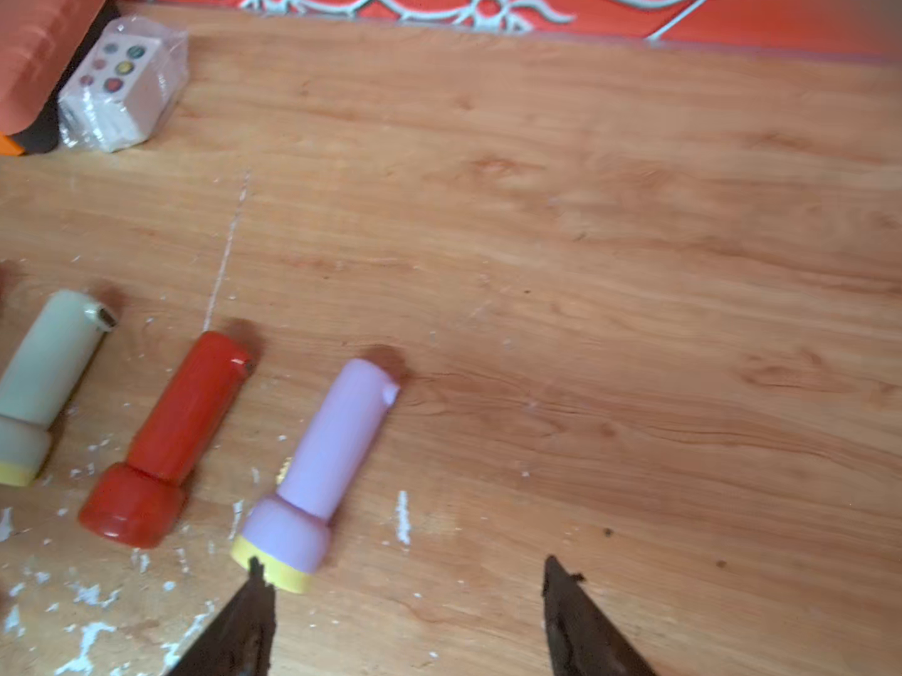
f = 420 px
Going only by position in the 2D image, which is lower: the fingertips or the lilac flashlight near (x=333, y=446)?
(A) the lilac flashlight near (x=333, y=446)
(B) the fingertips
B
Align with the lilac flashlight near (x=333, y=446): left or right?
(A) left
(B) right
A
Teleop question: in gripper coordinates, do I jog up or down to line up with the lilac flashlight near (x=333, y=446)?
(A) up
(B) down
B
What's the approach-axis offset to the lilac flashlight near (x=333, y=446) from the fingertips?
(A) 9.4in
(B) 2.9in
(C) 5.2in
C
